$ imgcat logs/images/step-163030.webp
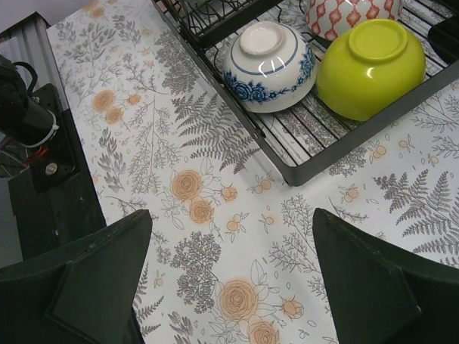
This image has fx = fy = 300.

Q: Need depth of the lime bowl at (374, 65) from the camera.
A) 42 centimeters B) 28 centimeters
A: B)
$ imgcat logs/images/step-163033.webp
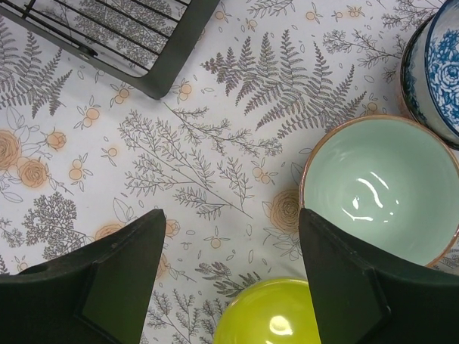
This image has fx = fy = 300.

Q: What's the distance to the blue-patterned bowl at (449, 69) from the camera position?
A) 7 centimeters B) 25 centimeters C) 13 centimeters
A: B)
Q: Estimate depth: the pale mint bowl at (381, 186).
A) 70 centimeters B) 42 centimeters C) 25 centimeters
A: C)
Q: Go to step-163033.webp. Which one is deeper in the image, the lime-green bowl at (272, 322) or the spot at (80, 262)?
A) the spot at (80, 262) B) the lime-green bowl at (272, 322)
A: B)
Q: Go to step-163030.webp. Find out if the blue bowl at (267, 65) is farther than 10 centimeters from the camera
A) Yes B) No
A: A)
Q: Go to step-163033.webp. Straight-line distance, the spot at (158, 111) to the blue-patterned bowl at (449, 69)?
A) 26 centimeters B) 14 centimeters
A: A)
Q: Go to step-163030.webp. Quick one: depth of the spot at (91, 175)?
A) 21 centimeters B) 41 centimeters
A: B)
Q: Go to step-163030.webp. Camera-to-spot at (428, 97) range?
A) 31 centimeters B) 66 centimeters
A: A)
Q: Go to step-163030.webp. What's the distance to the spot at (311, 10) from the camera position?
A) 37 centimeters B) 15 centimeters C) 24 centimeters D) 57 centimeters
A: A)
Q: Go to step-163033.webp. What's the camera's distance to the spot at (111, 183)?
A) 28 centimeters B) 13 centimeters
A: A)
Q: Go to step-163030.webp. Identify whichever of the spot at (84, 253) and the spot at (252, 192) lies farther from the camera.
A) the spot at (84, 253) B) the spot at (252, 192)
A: B)
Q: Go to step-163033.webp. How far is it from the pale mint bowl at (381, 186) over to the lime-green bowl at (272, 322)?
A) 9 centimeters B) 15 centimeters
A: B)
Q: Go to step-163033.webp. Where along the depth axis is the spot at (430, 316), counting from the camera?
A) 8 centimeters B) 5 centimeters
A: B)
